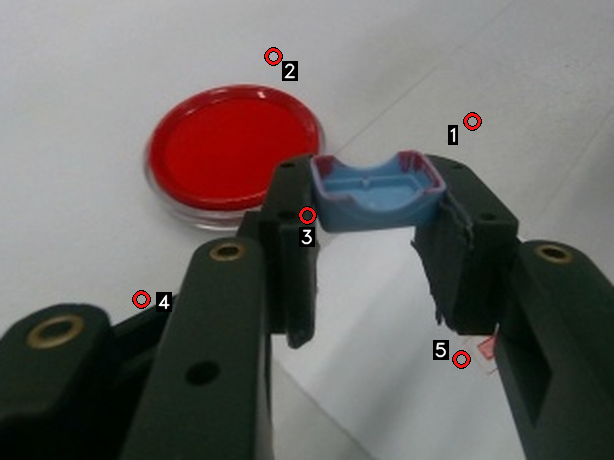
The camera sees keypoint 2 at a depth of ten inches.
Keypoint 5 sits six inches from the camera.
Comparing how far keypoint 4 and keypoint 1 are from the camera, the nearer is keypoint 4.
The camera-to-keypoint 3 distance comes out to three inches.
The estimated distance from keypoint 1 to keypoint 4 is seven inches.
